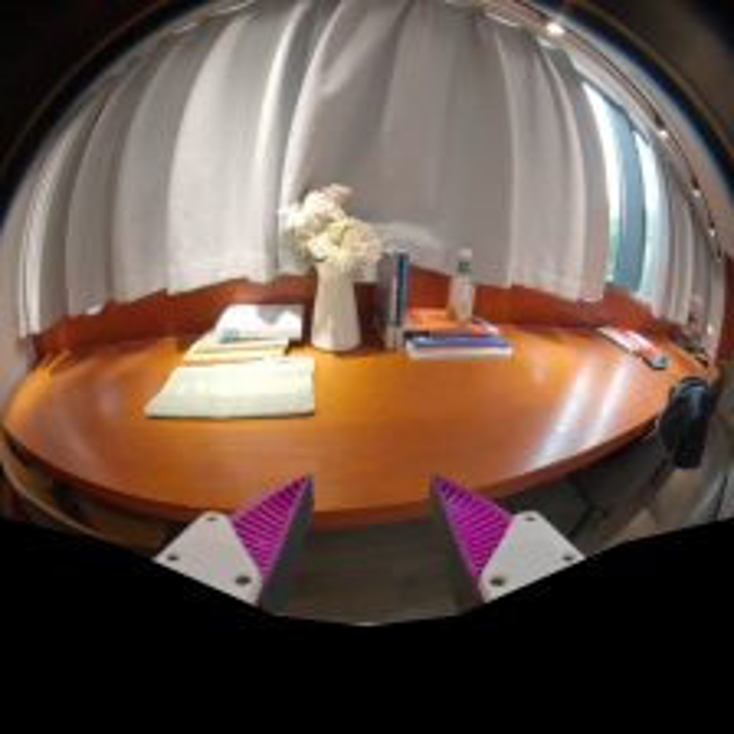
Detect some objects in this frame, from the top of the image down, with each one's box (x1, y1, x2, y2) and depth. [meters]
- white flower: [279, 184, 380, 272], 0.549 m
- clear plastic bottle: [446, 249, 475, 324], 0.697 m
- book: [374, 249, 400, 351], 0.659 m
- white vase: [311, 262, 360, 351], 0.667 m
- book: [213, 305, 305, 341], 0.690 m
- book: [403, 308, 501, 338], 0.780 m
- book: [197, 331, 288, 354], 0.670 m
- book: [410, 331, 508, 351], 0.712 m
- book: [406, 334, 511, 360], 0.679 m
- book: [184, 334, 288, 364], 0.643 m
- folded light green cloth: [144, 357, 315, 419], 0.545 m

